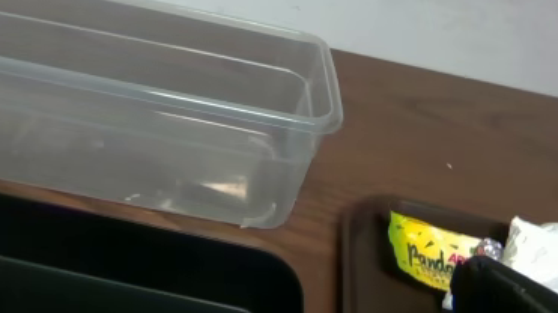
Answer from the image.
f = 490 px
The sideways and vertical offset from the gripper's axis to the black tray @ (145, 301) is 45 mm left and 141 mm down.
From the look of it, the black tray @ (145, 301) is 268 mm from the camera.
